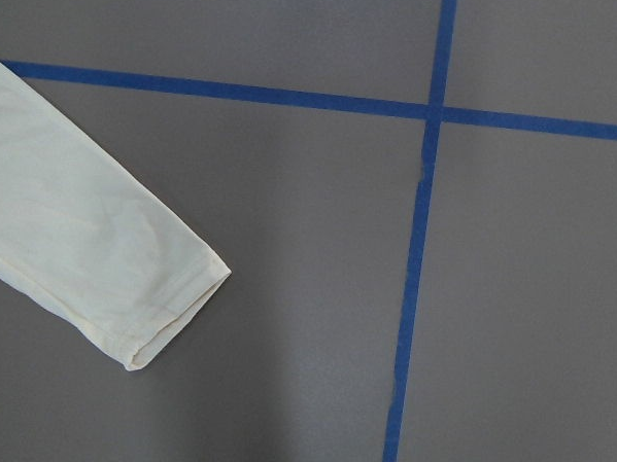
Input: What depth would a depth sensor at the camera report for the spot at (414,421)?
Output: It's 335 mm away.
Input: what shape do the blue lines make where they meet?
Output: a cross
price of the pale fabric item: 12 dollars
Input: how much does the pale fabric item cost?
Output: it costs 12 dollars.
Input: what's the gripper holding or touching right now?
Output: it doesn't look like it's holding anything, and no gripper is visible in the photo.
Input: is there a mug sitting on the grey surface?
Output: no, there's no mug there.
